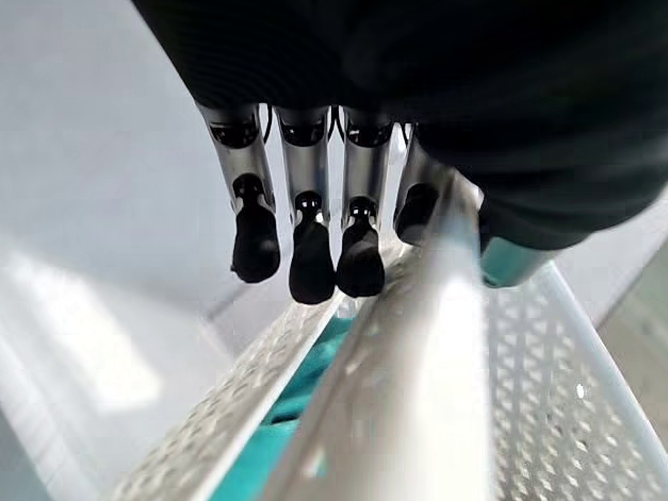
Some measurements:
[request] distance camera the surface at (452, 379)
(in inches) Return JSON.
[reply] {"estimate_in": 2.4}
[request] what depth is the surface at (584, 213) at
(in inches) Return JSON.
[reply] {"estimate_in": 2.5}
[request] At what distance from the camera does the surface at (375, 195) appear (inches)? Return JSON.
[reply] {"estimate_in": 5.0}
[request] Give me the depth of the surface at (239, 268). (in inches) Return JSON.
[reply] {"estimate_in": 4.5}
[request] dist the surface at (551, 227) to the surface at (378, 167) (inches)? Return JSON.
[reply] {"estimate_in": 2.5}
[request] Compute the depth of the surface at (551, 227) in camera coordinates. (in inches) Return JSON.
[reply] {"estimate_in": 2.8}
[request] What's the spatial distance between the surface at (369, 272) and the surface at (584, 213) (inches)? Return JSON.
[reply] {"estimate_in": 2.3}
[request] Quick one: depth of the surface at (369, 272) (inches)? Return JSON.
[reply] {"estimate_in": 4.2}
